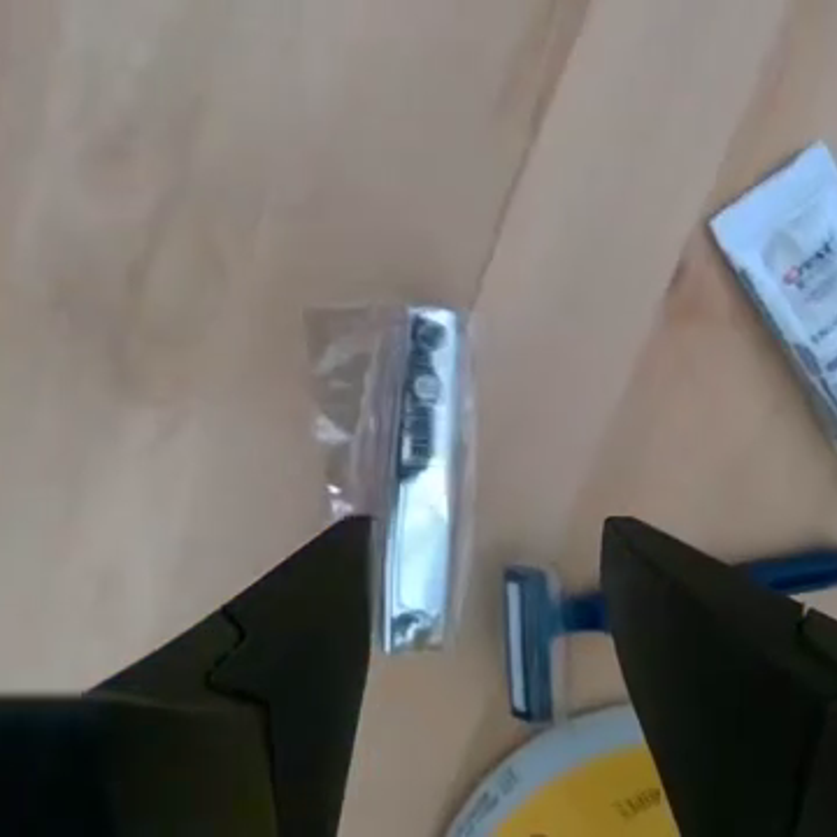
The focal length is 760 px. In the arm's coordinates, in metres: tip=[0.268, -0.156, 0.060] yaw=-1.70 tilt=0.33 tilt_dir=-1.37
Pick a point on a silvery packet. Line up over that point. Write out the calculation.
Silvery packet: pixel (401, 466)
Spot straight below the gripper: (392, 456)
Error right in the picture ≈ 0.002 m
Error up in the picture ≈ -0.002 m
Picture right, in the arm's axes = (cos(yaw), sin(yaw)) = (cos(-1.70), sin(-1.70)) = (-0.129, -0.992)
Picture up, in the arm's axes = (-sin(yaw), cos(yaw)) = (0.992, -0.129)
Move = error right · picture right + error up · picture up = 0.002 · (-0.129, -0.992) + (-0.002) · (0.992, -0.129) = (-0.002, -0.002) m
New position = tip + move = (0.268, -0.156) + (-0.002, -0.002) = (0.266, -0.158) m
Distance to move = √((-0.002)² + (-0.002)²) = 0.003 m
Lined up already (within 0.02 m)? 0.003 < 0.02, so yes
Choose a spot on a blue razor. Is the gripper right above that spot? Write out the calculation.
Blue razor: pixel (535, 640)
Spot straight below the gripper: (392, 456)
Error right in the picture ≈ 0.037 m
Error up in the picture ≈ -0.052 m
Picture right, in the arm's axes = (cos(yaw), sin(yaw)) = (cos(-1.70), sin(-1.70)) = (-0.129, -0.992)
Picture up, in the arm's axes = (-sin(yaw), cos(yaw)) = (0.992, -0.129)
Move = error right · picture right + error up · picture up = 0.037 · (-0.129, -0.992) + (-0.052) · (0.992, -0.129) = (-0.056, -0.030) m
New position = tip + move = (0.268, -0.156) + (-0.056, -0.030) = (0.212, -0.186) m
Distance to move = √((-0.056)² + (-0.030)²) = 0.064 m
Lined up (within 0.02 m)? 0.064 ≥ 0.02, so no
